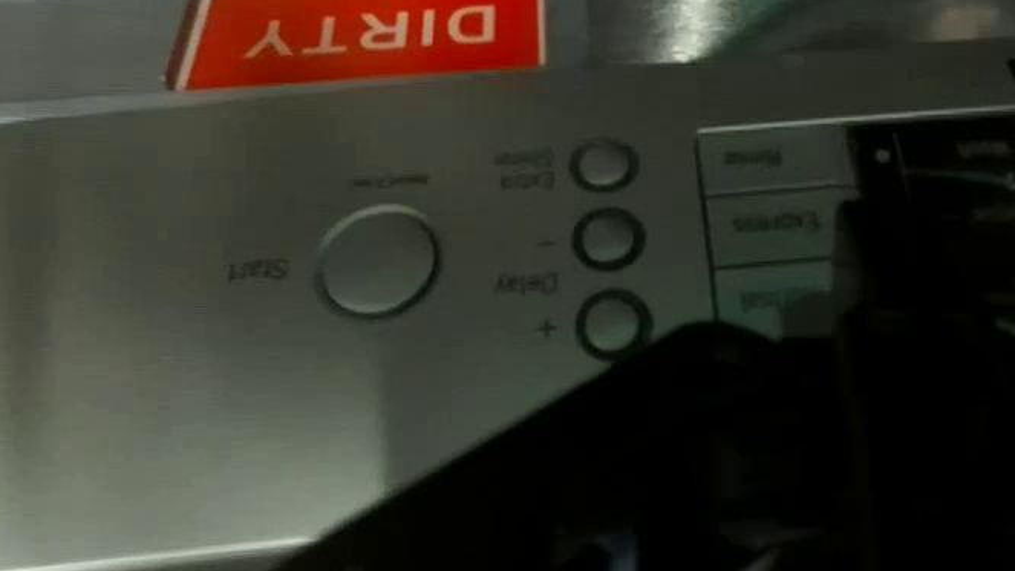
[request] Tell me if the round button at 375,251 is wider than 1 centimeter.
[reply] Yes
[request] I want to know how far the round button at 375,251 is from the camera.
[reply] I'd estimate 19.9 centimeters.
